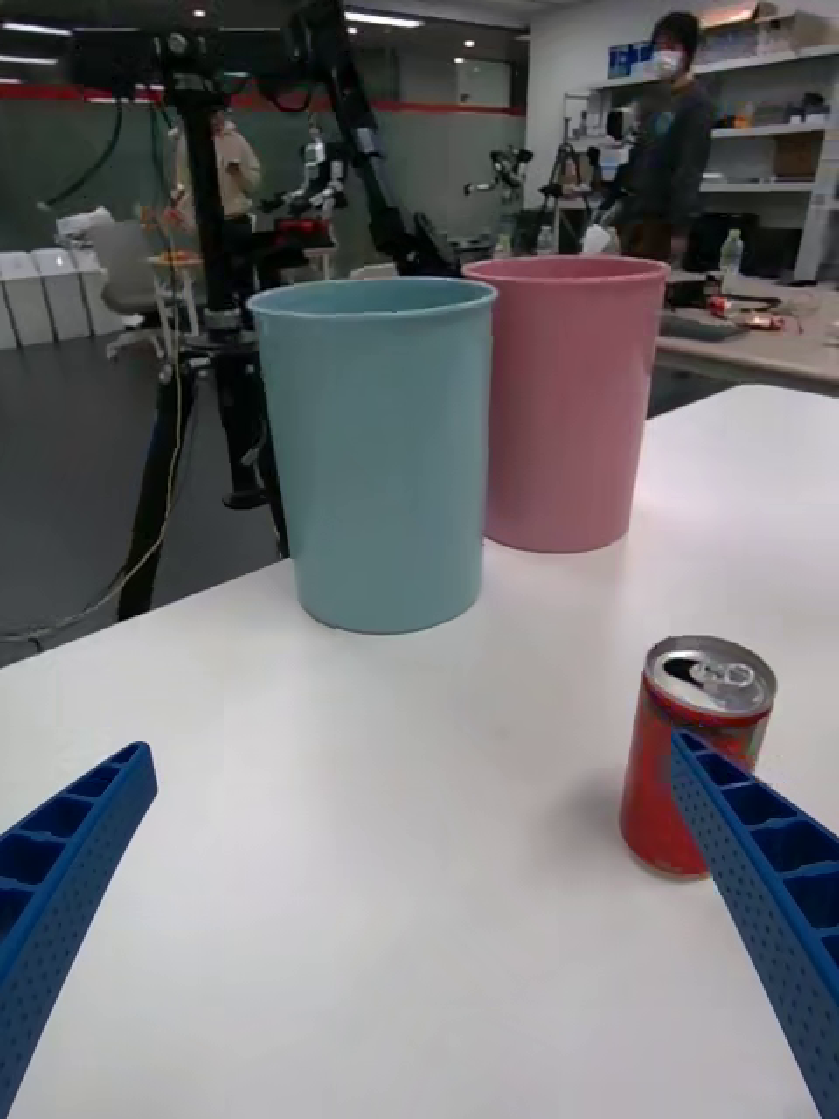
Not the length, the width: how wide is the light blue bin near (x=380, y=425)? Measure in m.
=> roughly 0.143 m
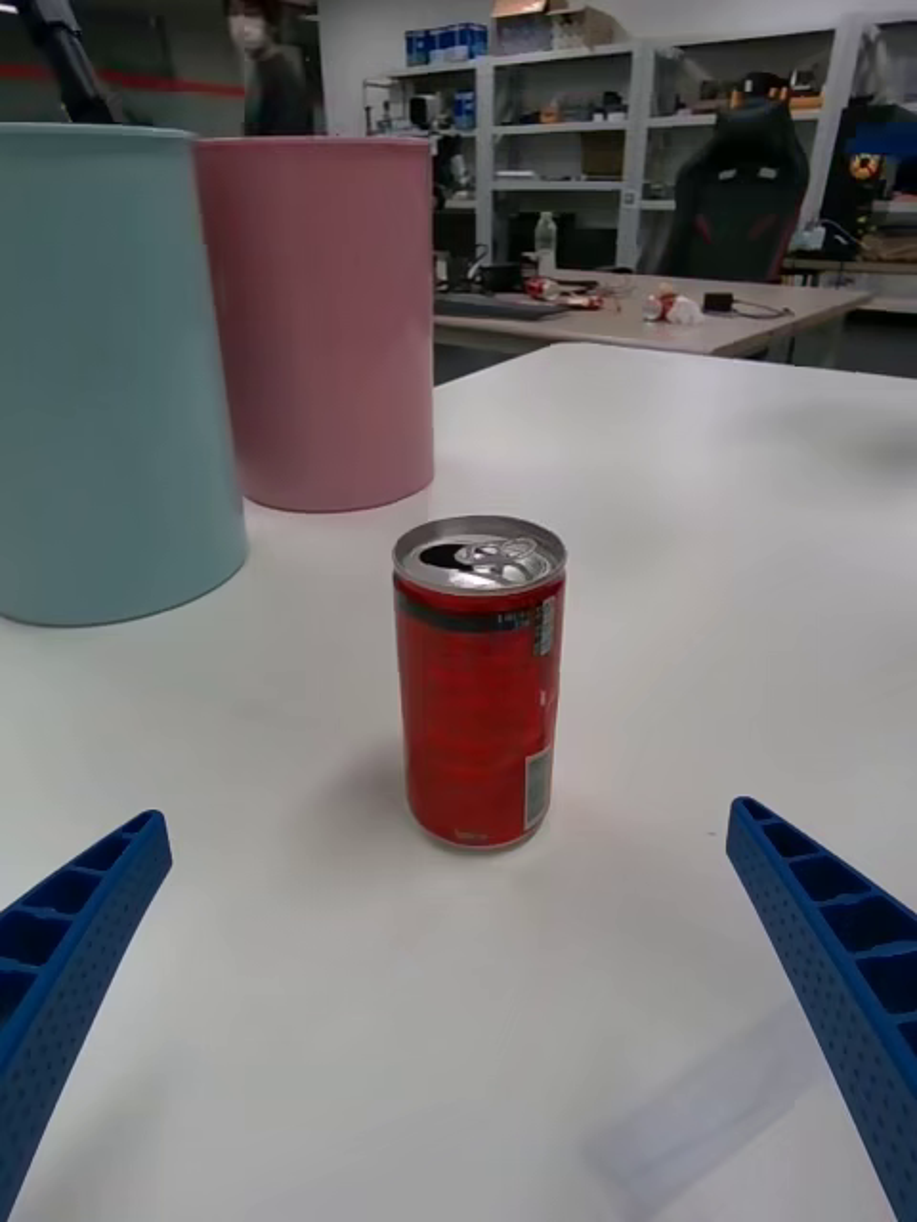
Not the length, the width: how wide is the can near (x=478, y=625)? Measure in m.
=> roughly 0.049 m
